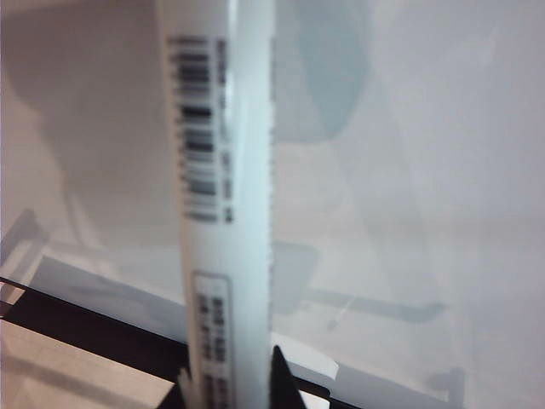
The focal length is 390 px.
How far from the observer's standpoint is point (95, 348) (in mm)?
400

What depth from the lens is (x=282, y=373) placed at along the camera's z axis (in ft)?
0.278

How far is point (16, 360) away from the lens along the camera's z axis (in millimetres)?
975

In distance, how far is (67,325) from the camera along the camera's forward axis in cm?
40.3

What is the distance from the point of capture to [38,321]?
401 millimetres

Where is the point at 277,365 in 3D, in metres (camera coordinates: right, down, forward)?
(0.000, 0.036, 0.087)

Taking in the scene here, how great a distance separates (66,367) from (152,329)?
0.759 meters

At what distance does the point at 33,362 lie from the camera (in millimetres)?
977

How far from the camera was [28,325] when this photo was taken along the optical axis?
398mm

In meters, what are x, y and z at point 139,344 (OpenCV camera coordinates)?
(-0.143, 0.146, 0.403)

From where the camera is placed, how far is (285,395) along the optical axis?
0.078 metres

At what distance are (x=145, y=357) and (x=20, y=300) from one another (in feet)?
0.476

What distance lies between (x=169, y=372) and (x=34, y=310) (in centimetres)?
15.5

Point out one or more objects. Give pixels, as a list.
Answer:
- pen (223, 213)
